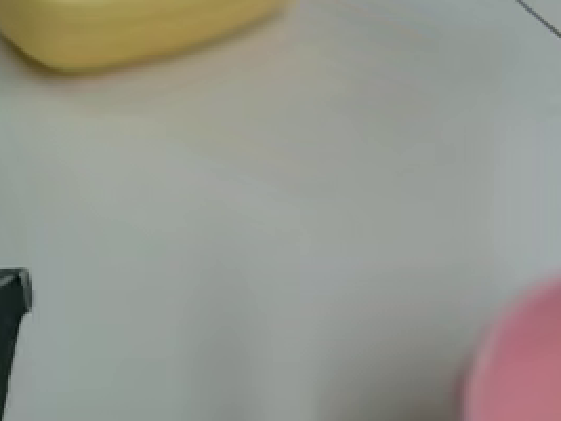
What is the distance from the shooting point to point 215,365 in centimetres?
21.2

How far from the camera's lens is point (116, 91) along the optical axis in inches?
10.78

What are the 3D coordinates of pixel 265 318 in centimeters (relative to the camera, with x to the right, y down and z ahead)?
(-0.4, 2.9, 22.6)

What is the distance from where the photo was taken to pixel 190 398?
203 millimetres

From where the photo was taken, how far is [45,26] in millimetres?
257

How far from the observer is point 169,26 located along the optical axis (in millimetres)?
275

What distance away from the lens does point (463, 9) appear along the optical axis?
1.237ft

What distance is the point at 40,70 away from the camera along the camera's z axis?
27.3 cm

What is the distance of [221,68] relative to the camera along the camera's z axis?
0.978 ft

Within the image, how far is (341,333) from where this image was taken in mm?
229
